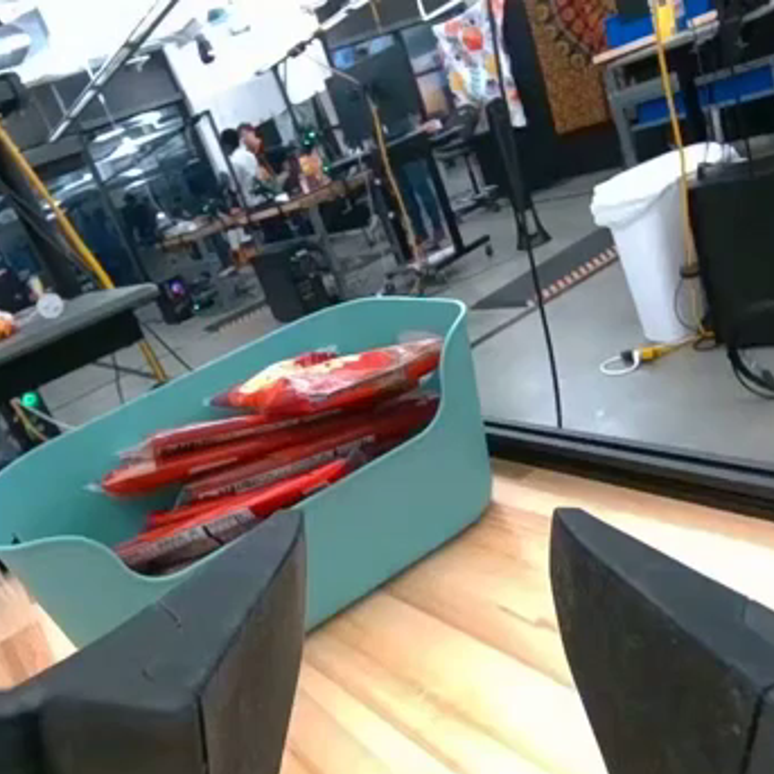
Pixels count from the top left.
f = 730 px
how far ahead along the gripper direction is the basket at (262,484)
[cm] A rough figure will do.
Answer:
26 centimeters forward.
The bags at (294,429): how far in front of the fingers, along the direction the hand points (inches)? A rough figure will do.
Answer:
Close to 11 inches.
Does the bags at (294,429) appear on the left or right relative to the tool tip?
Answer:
It's left for the bags at (294,429).
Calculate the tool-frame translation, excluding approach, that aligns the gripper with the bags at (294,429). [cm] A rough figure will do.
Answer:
The in-plane displacement from the gripper axis to the bags at (294,429) amounts to 5 centimeters left and 10 centimeters down.
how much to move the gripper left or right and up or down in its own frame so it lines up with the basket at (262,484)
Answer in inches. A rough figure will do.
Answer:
Move the gripper 3 inches left and 5 inches down.
